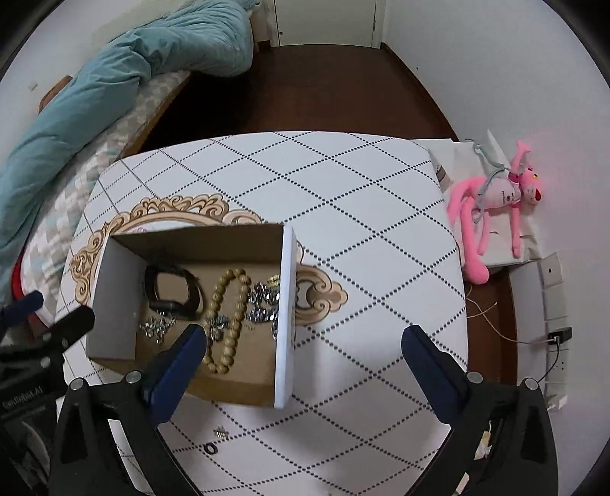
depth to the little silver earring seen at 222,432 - 6.5 inches
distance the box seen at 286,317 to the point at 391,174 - 8.5 inches
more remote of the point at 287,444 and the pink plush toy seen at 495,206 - the pink plush toy seen at 495,206
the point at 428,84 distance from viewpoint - 34.5 inches
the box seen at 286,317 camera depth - 5.3 inches
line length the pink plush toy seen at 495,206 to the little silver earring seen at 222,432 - 29.5 inches
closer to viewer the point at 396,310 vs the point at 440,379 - the point at 440,379
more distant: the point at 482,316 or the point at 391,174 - the point at 482,316
